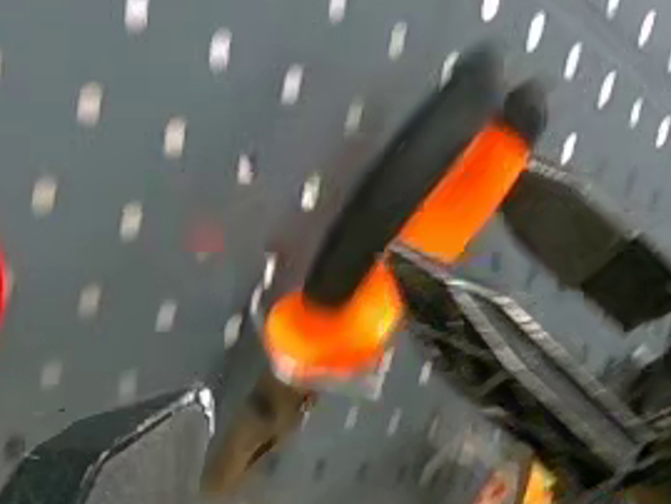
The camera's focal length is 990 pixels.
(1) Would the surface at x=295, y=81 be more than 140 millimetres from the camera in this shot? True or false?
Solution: true
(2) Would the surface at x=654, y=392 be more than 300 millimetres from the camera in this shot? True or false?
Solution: false
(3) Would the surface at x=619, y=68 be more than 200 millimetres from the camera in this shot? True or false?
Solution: true
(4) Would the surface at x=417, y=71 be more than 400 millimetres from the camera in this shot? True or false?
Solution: false
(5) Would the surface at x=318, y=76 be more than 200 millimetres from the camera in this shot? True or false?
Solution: true
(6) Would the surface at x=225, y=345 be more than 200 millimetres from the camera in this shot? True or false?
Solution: true
